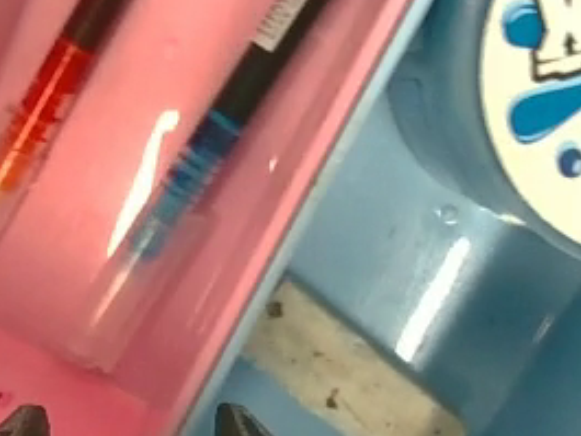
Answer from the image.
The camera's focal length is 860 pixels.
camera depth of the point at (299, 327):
21 cm.
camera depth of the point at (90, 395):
20 cm.
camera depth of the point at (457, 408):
21 cm.
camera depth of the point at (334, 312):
21 cm.
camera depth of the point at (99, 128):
20 cm.
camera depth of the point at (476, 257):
21 cm.
